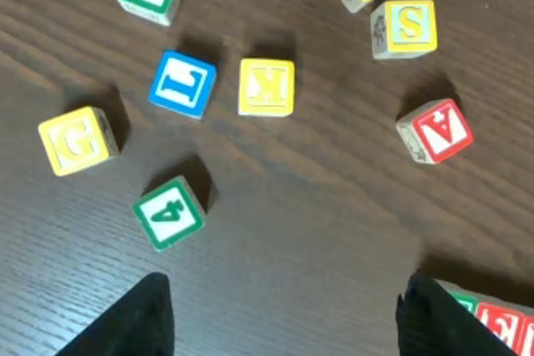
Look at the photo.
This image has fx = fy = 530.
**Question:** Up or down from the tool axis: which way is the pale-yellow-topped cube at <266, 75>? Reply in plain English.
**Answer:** In the tool frame, the vertical direction toward the pale-yellow-topped cube at <266, 75> is down.

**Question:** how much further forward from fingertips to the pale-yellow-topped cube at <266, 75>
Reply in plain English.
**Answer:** Along the gripper's pointing direction, the pale-yellow-topped cube at <266, 75> lies ahead of the fingertips by 20.4 cm.

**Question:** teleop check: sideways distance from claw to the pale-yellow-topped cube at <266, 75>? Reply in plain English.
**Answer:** The arm's lateral step to align the jaws with the pale-yellow-topped cube at <266, 75> is 0.9 cm to the left.

